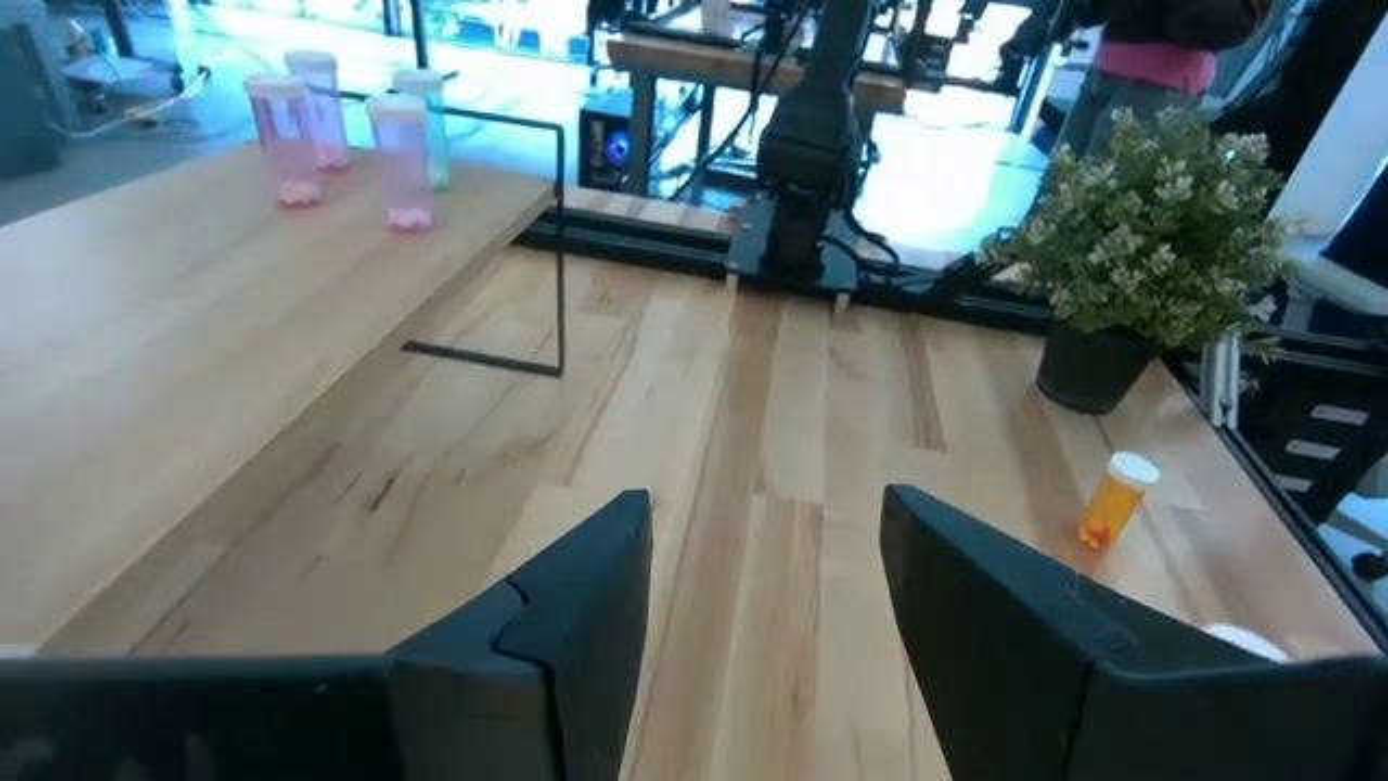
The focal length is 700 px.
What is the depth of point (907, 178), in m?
3.088
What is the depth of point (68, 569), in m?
0.170
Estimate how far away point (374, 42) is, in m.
4.227
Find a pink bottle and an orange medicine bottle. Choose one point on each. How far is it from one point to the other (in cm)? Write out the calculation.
Pink bottle: pixel (276, 90), depth ≈ 33.5 cm
Orange medicine bottle: pixel (1131, 476), depth ≈ 40.5 cm
Offset in the image plane ≈ 49.5 cm
Depth offset = 40.5 − 33.5 = 7.0 cm
Total distance = √(offset in the image plane² + depth offset²) = √(49.5² + 7.0²) = 50.0 cm
